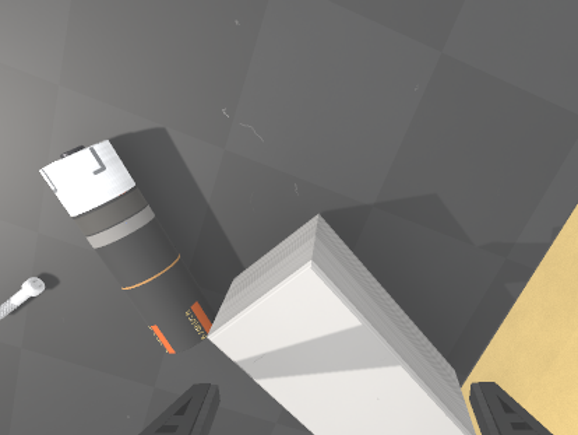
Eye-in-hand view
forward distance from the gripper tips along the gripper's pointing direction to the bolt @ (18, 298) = 1.6 inches
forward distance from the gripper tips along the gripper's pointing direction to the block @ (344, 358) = 0.3 inches
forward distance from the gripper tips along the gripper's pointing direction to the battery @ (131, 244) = 1.0 inches
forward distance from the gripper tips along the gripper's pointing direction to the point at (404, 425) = 0.3 inches
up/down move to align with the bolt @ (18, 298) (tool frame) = up: 0.3 inches
